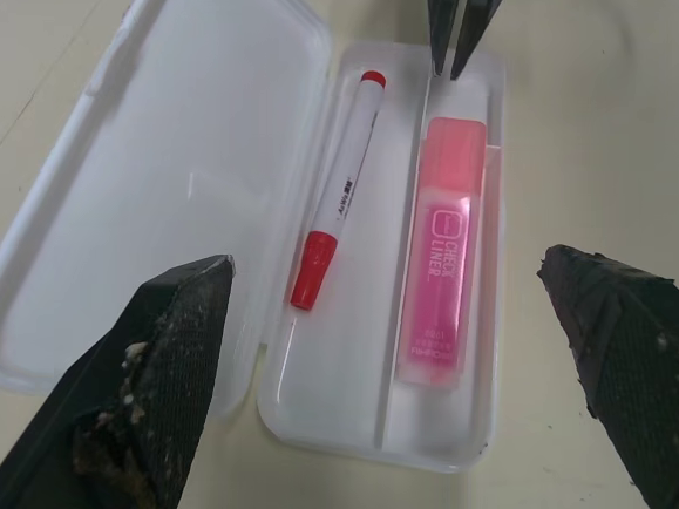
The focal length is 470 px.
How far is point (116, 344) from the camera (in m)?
0.065
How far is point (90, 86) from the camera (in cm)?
14.9
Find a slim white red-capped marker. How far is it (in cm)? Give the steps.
Pixel: (334, 204)
Endpoints: (324, 185), (352, 194)
Span in pixels = sqrt((352 - 324)^2 + (194 - 185)^2) = 29 px
Physical span ≈ 1.4 cm
Depth = focal length * physical span / span in pixels = 470 * 1.4 / 29 = 22.7 cm
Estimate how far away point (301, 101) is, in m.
0.231
